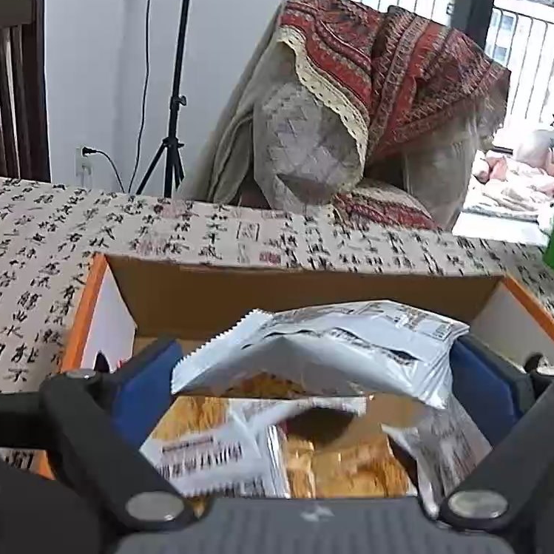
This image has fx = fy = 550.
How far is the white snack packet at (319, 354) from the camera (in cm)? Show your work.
Actual size ≈ 2.4 cm
Edge pixels: (317, 394), (322, 305)
Apparent size = √((322 − 317)² + (394 − 305)²) = 89 px
Distance from the camera = focal length × actual size / apparent size = 550 × 2.4 / 89 = 14.8 cm
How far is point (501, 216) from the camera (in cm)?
286.2
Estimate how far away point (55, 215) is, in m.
0.558
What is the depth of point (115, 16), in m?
1.597
